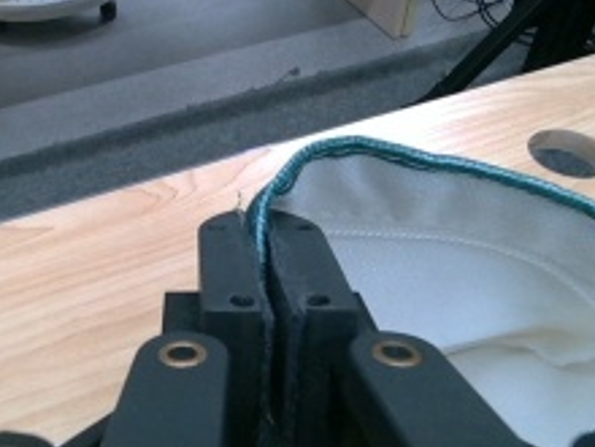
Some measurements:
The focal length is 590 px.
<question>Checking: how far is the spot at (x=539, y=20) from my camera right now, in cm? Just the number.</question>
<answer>147</answer>
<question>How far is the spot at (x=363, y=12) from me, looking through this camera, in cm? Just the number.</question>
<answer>184</answer>
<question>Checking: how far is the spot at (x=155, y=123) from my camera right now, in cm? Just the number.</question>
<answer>142</answer>
